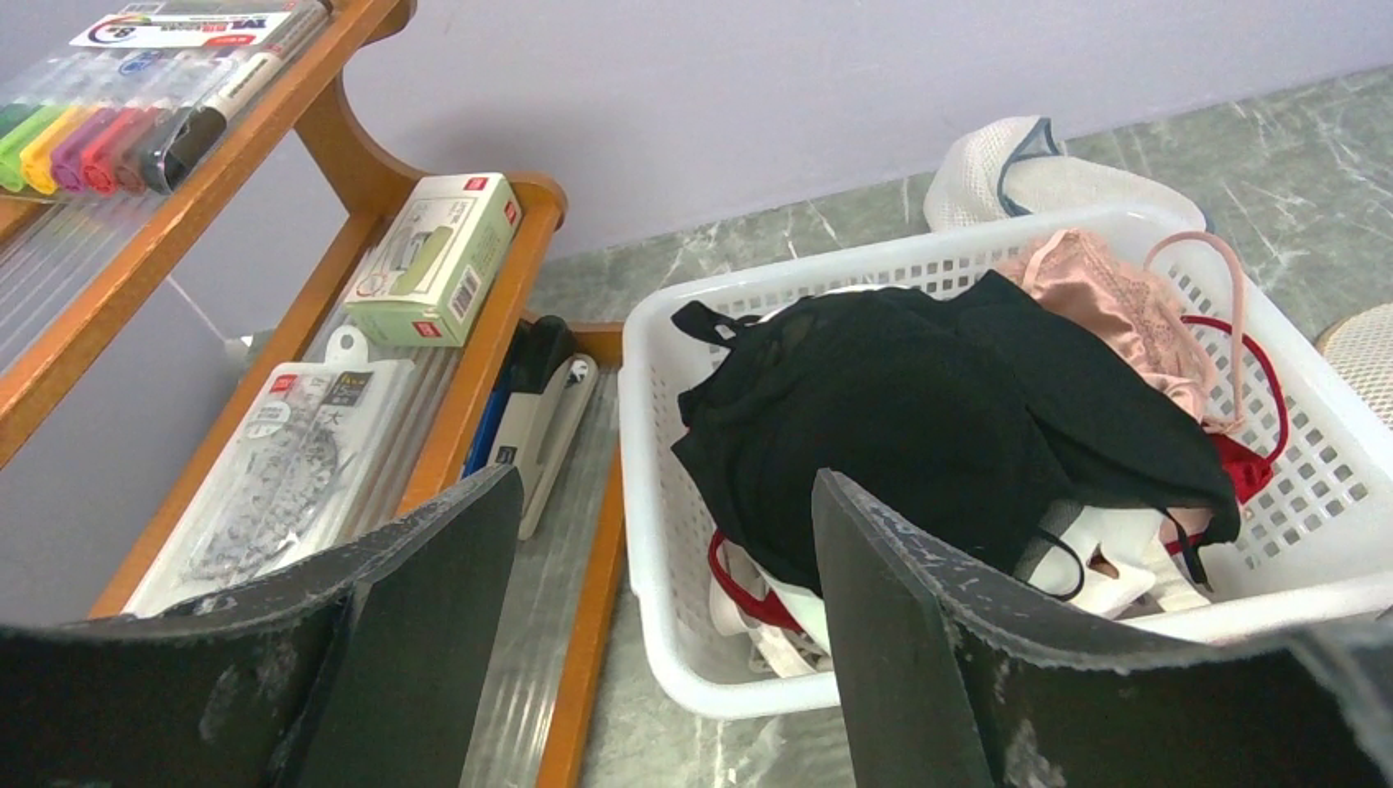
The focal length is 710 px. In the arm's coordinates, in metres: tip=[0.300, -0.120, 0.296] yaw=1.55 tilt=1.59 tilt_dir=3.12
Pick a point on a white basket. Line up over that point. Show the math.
White basket: pixel (1318, 537)
Spot straight below the gripper: (762, 786)
Gap right in the picture ≈ 0.276 m
Gap up in the picture ≈ 0.088 m
Picture right, in the arm's axes = (cos(yaw), sin(yaw)) = (cos(1.55), sin(1.55)) = (0.021, 1.000)
Picture up, in the arm's axes = (-sin(yaw), cos(yaw)) = (-1.000, 0.021)
Move = gap right × picture right + gap up × picture up = 0.276 × (0.021, 1.000) + 0.088 × (-1.000, 0.021) = (-0.082, 0.278) m
Goal = tip + move = (0.300, -0.120) + (-0.082, 0.278) = (0.218, 0.158) m
Distance to move = √((-0.082)² + 0.278²) = 0.290 m
Already lined up (within 0.02 m)? 0.290 ≥ 0.02, so no
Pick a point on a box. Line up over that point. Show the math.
Box: pixel (413, 302)
Spot straight below the gripper: (762, 786)
Gap right in the picture ≈ -0.156 m
Gap up in the picture ≈ 0.185 m
Picture right, in the arm's axes = (cos(yaw), sin(yaw)) = (cos(1.55), sin(1.55)) = (0.021, 1.000)
Picture up, in the arm's axes = (-sin(yaw), cos(yaw)) = (-1.000, 0.021)
Move = gap right × picture right + gap up × picture up = -0.156 × (0.021, 1.000) + 0.185 × (-1.000, 0.021) = (-0.188, -0.152) m
Goal = tip + move = (0.300, -0.120) + (-0.188, -0.152) = (0.112, -0.272) m
Distance to move = √((-0.188)² + (-0.152)²) = 0.242 m
Already lined up (within 0.02 m)? 0.242 ≥ 0.02, so no
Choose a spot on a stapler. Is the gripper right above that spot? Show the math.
Stapler: pixel (554, 373)
Spot straight below the gripper: (762, 786)
Gap right in the picture ≈ -0.130 m
Gap up in the picture ≈ 0.251 m
Picture right, in the arm's axes = (cos(yaw), sin(yaw)) = (cos(1.55), sin(1.55)) = (0.021, 1.000)
Picture up, in the arm's axes = (-sin(yaw), cos(yaw)) = (-1.000, 0.021)
Move = gap right × picture right + gap up × picture up = -0.130 × (0.021, 1.000) + 0.251 × (-1.000, 0.021) = (-0.254, -0.125) m
Goal = tip + move = (0.300, -0.120) + (-0.254, -0.125) = (0.046, -0.245) m
Distance to move = √((-0.254)² + (-0.125)²) = 0.283 m
Lined up (within 0.02 m)? 0.283 ≥ 0.02, so no
